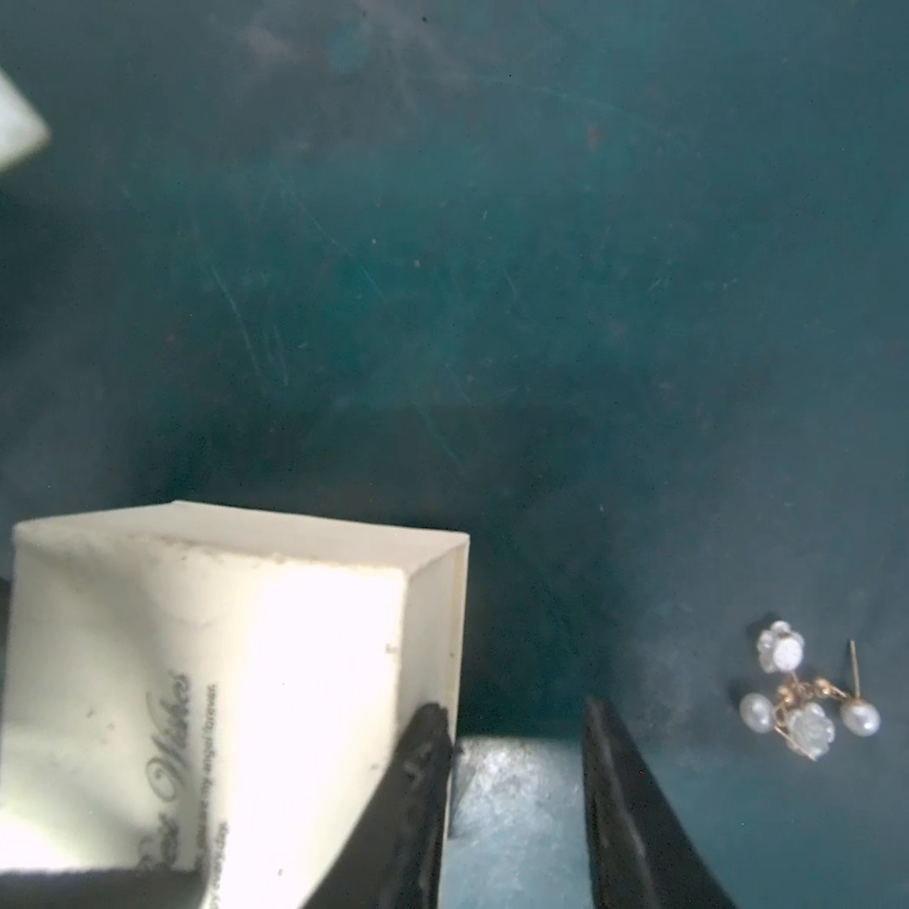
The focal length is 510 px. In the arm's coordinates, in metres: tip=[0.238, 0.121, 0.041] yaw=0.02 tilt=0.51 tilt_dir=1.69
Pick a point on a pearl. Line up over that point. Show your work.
Pearl: at (862, 717)
Where the gripper would land: (503, 670)
Error right in the image ≈ 0.087 m
Error up in the image ≈ -0.008 m
Image right, in the arm's axes = (cos(yaw), sin(yaw)) = (cos(0.02), sin(0.02)) = (1.000, 0.020)
Image up, in the arm's axes = (-sin(yaw), cos(yaw)) = (-0.020, 1.000)
Move = error right × image right + error up × image up = 0.087 × (1.000, 0.020) + (-0.008) × (-0.020, 1.000) = (0.087, -0.006) m
New position = tip + move = (0.238, 0.121) + (0.087, -0.006) = (0.325, 0.115) m
Distance to move = √(0.087² + (-0.006)²) = 0.087 m
Lined up already (within 0.02 m)? 0.087 ≥ 0.02, so no
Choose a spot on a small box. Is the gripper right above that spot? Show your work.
Small box: at (230, 648)
Where the gripper would land: (503, 670)
Error right in the image ≈ -0.044 m
Error up in the image ≈ 0.018 m
Image right, in the arm's axes = (cos(yaw), sin(yaw)) = (cos(0.02), sin(0.02)) = (1.000, 0.020)
Image up, in the arm's axes = (-sin(yaw), cos(yaw)) = (-0.020, 1.000)
Move = error right × image right + error up × image up = -0.044 × (1.000, 0.020) + 0.018 × (-0.020, 1.000) = (-0.044, 0.017) m
New position = tip + move = (0.238, 0.121) + (-0.044, 0.017) = (0.194, 0.138) m
Distance to move = √((-0.044)² + 0.017²) = 0.047 m
Lined up (within 0.02 m)? 0.047 ≥ 0.02, so no
